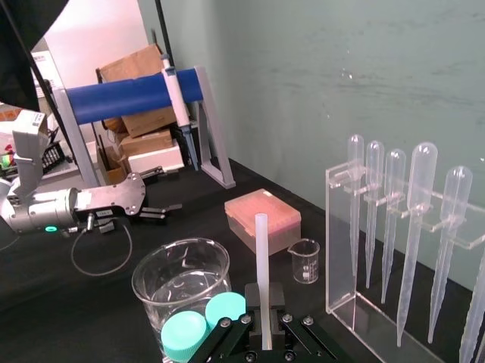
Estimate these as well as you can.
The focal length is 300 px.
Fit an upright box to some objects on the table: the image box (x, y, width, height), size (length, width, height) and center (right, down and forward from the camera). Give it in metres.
1. small glass beaker: [287, 239, 33, 45], [0.041, 0.040, 0.046], [0.088, 0.111, 0.411] m

